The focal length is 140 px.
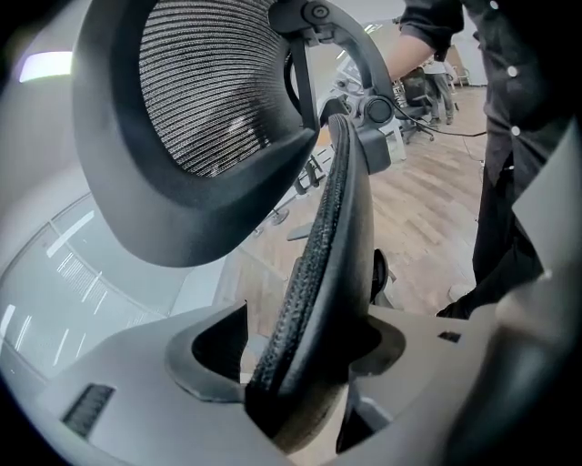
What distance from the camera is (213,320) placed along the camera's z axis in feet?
0.22

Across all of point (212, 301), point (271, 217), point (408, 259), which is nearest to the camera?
point (212, 301)

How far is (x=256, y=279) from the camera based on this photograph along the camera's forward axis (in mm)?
1766

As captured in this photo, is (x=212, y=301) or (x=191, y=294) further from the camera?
(x=191, y=294)

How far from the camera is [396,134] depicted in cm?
112.6

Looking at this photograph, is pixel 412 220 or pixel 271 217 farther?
pixel 271 217

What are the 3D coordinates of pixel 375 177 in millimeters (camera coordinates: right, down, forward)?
(1046, -694, 1466)

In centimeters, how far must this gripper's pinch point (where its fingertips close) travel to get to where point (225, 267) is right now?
81.0

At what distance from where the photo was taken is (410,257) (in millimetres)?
758

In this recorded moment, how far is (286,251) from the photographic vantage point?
167.4 centimetres

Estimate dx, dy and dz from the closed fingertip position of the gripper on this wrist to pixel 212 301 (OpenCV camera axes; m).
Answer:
(-0.401, 0.293, 0.485)

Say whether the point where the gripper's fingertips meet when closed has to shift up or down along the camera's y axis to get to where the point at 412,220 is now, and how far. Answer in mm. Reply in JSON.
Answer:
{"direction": "up", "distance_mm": 153}

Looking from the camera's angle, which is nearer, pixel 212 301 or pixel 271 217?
pixel 212 301

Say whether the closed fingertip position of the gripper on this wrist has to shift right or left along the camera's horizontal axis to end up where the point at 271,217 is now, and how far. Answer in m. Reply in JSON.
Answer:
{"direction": "left", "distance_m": 0.358}

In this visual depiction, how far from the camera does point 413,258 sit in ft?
2.44

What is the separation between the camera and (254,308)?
1.48 meters

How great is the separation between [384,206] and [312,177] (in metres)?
1.19

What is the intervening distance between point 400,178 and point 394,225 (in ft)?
2.14

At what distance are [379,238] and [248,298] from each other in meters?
1.63

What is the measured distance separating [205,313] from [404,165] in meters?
2.03

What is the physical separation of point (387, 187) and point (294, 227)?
1253 millimetres

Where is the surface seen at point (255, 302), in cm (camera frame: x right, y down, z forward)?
(-41.4, 83.9, 152.3)

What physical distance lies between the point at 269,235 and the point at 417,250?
1.88m

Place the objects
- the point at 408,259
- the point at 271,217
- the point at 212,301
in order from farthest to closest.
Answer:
the point at 271,217 > the point at 408,259 > the point at 212,301

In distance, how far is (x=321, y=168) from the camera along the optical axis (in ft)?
7.28

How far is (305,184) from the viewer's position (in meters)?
2.27

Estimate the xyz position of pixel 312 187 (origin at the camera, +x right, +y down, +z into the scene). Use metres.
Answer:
(0.377, -0.791, 2.262)
